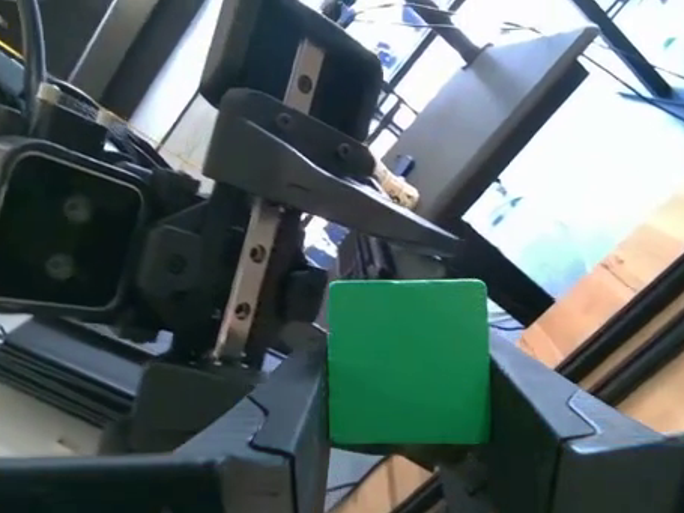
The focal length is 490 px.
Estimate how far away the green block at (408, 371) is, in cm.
9.1
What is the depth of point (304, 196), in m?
0.143
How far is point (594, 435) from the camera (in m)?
0.063
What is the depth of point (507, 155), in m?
0.758
